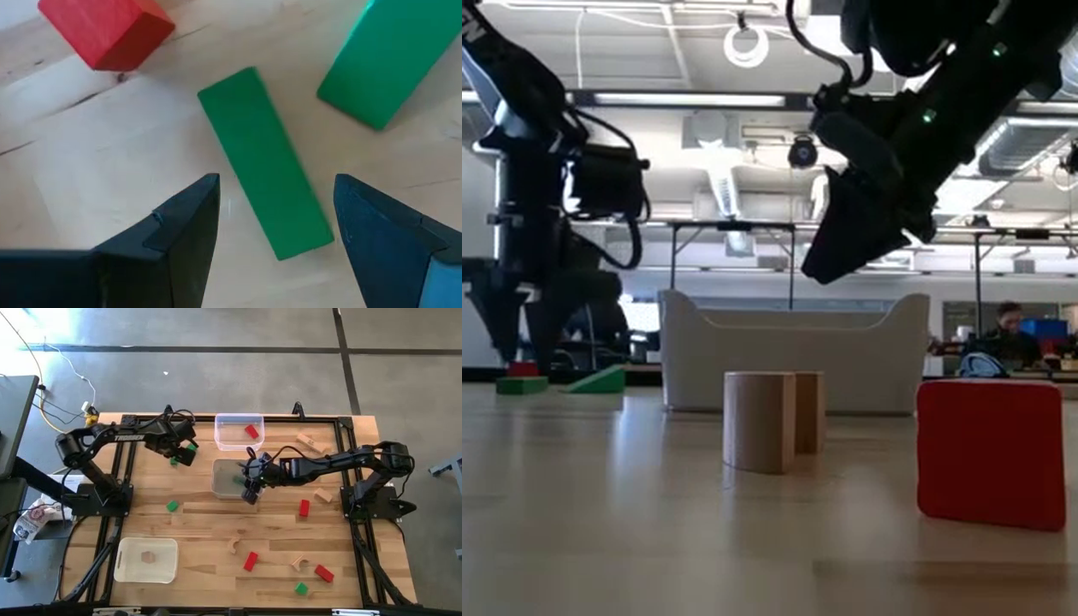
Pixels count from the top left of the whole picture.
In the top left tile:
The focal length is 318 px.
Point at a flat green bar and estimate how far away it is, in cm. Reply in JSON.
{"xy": [266, 160], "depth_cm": 12.4}
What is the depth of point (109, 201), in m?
0.152
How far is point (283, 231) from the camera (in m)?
0.130
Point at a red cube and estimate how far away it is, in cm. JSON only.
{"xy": [105, 10], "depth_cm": 10.5}
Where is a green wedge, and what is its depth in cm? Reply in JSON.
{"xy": [410, 35], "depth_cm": 10.4}
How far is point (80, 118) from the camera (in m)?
0.146
